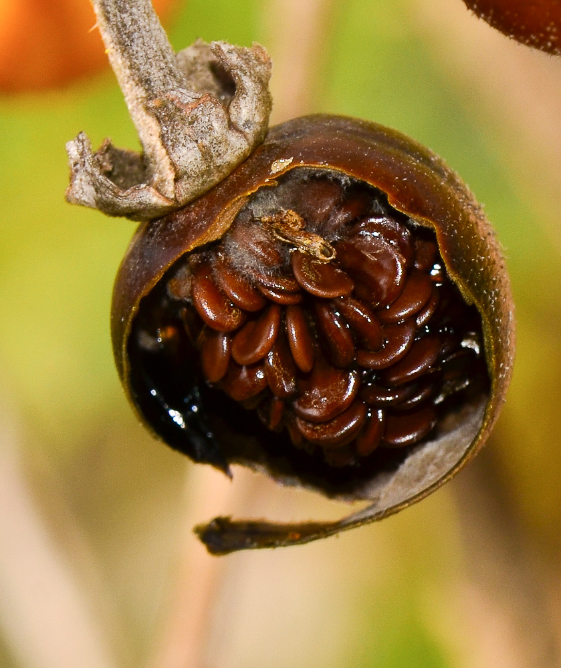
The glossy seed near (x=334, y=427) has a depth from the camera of 0.05 metres.
